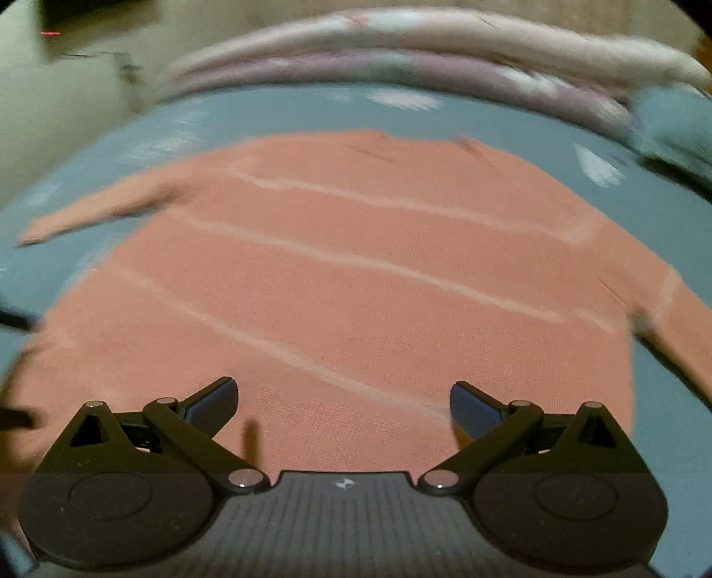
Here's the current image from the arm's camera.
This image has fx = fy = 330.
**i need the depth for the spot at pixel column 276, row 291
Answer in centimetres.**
22.1 centimetres

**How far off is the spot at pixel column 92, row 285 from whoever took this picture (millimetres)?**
249 millimetres

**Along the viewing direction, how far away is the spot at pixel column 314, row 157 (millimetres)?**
364 millimetres

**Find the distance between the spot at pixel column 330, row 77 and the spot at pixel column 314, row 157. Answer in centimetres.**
55.2 centimetres

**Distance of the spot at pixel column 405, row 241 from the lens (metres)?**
0.243 metres

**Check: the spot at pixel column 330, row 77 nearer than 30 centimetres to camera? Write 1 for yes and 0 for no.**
0

